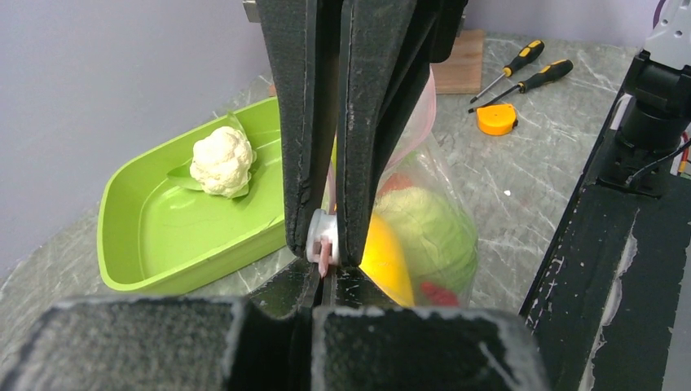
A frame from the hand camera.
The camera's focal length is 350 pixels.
closer: point (618, 331) or point (136, 257): point (618, 331)
point (549, 347) z distance from camera (centimetres): 35.5
less depth (point (237, 88) vs point (524, 171)): point (524, 171)
distant one of point (46, 243), point (304, 281): point (46, 243)
